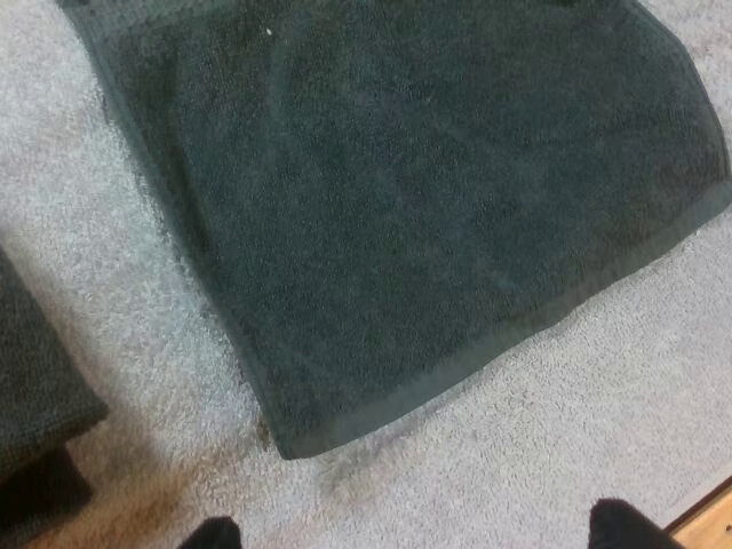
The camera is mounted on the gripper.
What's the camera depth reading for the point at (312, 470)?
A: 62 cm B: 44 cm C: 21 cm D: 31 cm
D

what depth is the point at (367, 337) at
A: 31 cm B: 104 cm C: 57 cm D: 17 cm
A

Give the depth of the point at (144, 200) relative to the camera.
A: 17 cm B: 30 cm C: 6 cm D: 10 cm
B

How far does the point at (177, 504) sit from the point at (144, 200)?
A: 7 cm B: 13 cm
B

